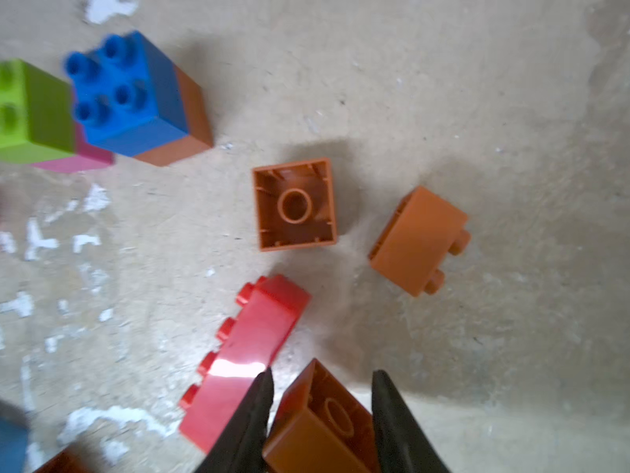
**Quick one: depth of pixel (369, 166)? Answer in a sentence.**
The estimated depth of pixel (369, 166) from the camera is 12.3 cm.

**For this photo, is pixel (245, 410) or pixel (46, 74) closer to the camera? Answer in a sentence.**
Comparing pixel (245, 410) and pixel (46, 74), the smaller distance from the camera belongs to pixel (245, 410).

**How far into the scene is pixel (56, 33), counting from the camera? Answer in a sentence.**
The camera sees pixel (56, 33) at a depth of 14.9 cm.

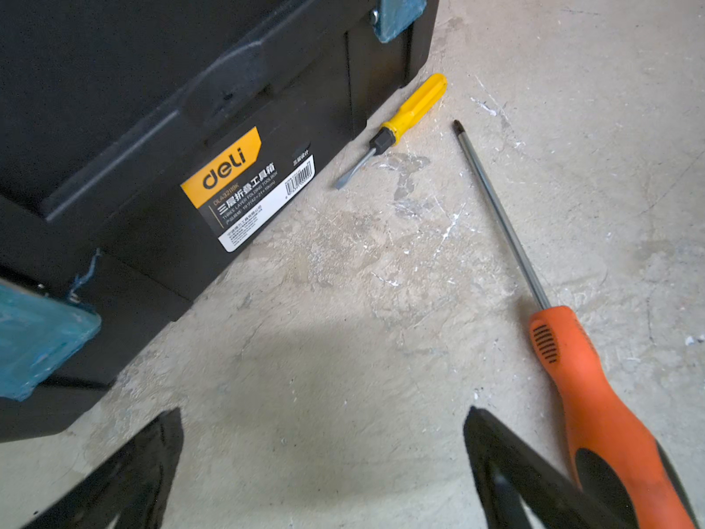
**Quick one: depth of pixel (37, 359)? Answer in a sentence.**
The estimated depth of pixel (37, 359) from the camera is 10.9 cm.

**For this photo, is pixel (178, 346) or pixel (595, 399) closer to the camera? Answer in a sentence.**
Comparing pixel (178, 346) and pixel (595, 399), the smaller distance from the camera belongs to pixel (595, 399).

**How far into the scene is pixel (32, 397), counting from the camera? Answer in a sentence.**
The camera sees pixel (32, 397) at a depth of 13.0 cm.

